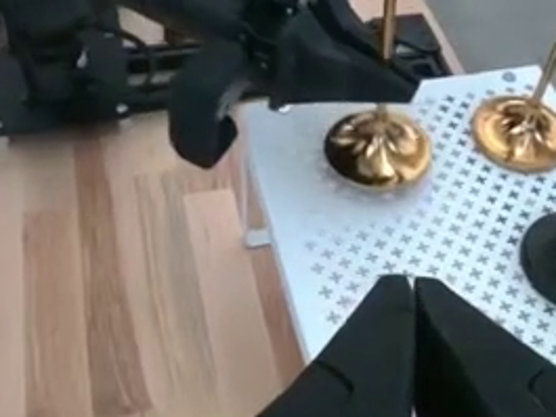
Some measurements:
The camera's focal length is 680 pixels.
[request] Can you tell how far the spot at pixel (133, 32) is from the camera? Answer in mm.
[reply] approximately 719 millimeters
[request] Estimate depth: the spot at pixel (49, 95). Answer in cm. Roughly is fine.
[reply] approximately 62 centimeters
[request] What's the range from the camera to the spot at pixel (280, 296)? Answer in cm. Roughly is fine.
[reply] approximately 55 centimeters
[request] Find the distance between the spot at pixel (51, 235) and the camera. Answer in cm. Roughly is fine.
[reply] approximately 57 centimeters
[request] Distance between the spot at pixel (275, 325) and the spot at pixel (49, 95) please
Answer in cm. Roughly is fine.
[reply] approximately 29 centimeters
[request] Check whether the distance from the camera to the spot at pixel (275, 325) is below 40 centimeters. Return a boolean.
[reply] false
